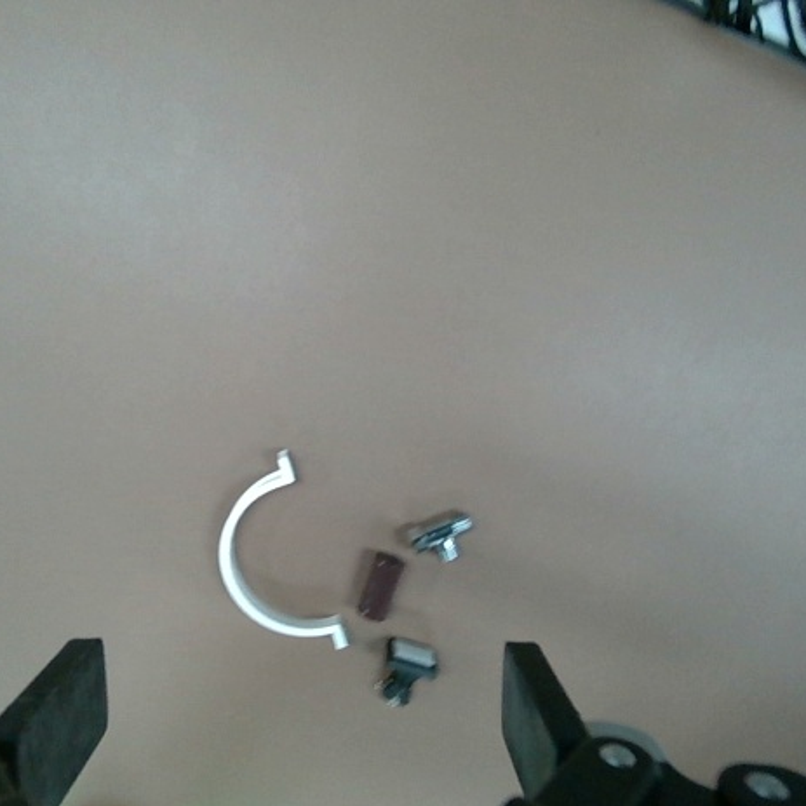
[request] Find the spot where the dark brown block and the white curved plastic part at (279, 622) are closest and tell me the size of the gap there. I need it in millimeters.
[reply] approximately 20mm
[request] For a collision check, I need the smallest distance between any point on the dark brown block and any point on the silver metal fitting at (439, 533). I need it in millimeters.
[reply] approximately 18mm
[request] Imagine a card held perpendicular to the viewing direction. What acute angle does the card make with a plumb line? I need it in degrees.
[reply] approximately 80°
